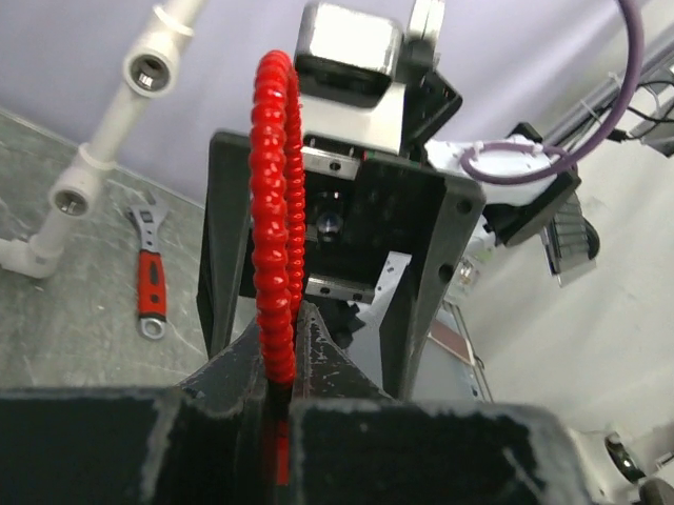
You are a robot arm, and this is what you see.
Which is the closer of the two, the spot at x=185, y=321 or the spot at x=380, y=78?
spot at x=380, y=78
closer one? the spot at x=11, y=303 / the spot at x=4, y=175
spot at x=11, y=303
What is the depth value of the spot at x=317, y=387 (cm)? Number only.
7.9
For the spot at x=456, y=239 and the spot at x=629, y=369, whose distance to the camera is larger?
spot at x=629, y=369
How much is the distance from the spot at x=317, y=387 to the spot at x=185, y=321 (cm)? Number only.
54.7
